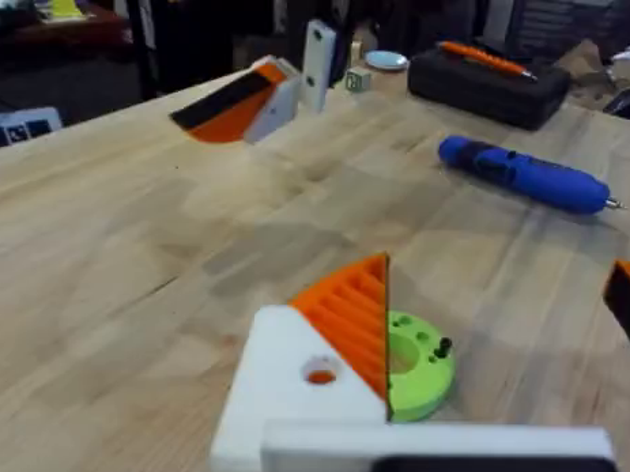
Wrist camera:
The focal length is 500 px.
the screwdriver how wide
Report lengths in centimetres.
Something like 4.7 cm.

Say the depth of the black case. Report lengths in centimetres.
74.8 cm from the camera.

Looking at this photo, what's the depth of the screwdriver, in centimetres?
It's 57.2 cm away.

